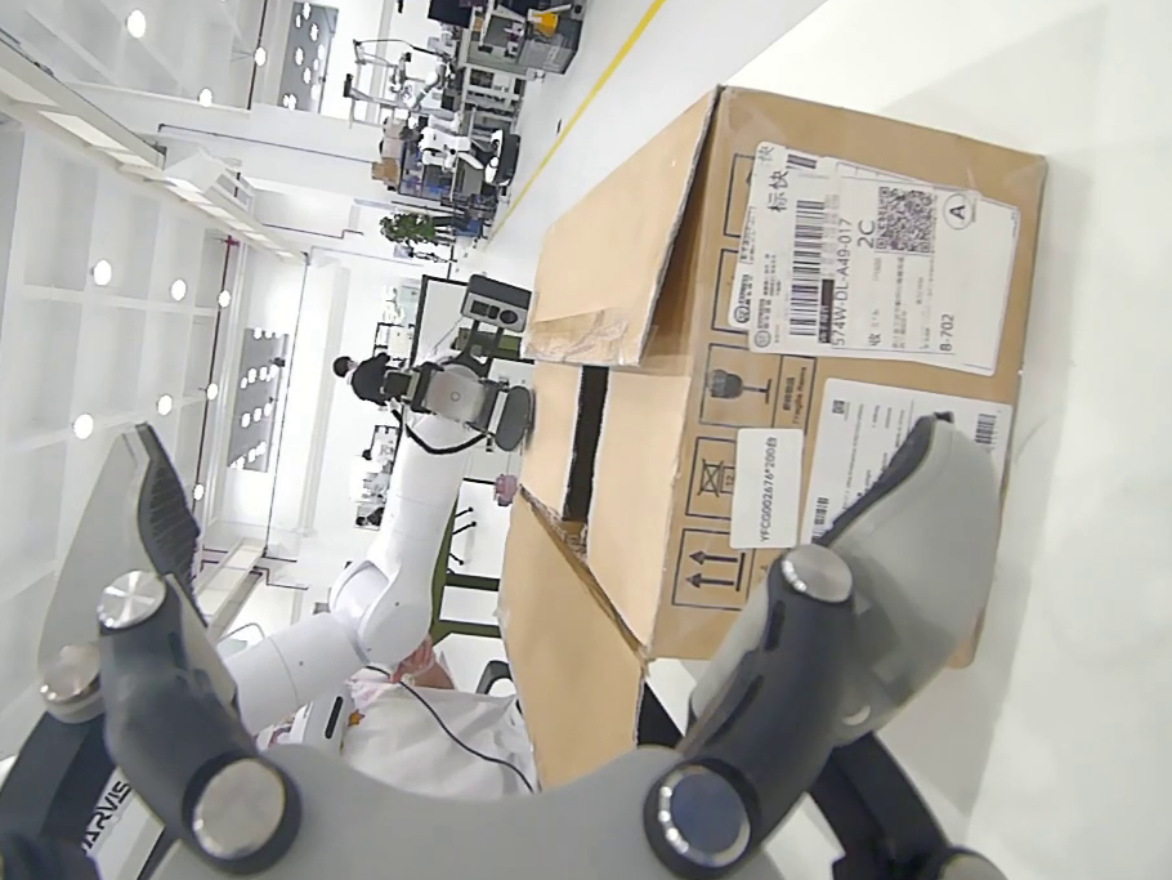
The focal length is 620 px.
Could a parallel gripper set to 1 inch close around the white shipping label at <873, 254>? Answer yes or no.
No.

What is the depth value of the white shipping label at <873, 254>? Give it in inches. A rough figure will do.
10 inches.

